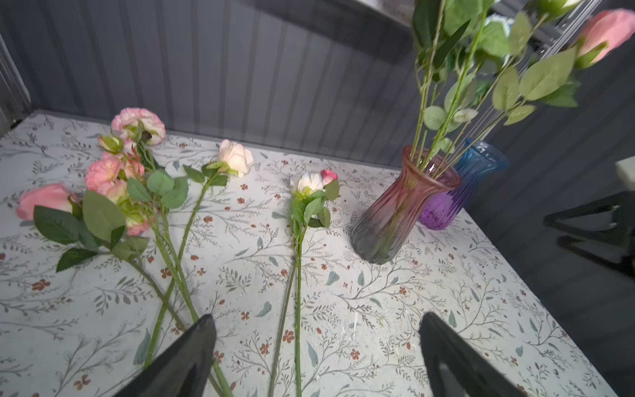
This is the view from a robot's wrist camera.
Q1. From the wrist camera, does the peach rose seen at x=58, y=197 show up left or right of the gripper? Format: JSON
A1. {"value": "left"}

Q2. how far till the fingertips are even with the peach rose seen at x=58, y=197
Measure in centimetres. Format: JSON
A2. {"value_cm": 21.6}

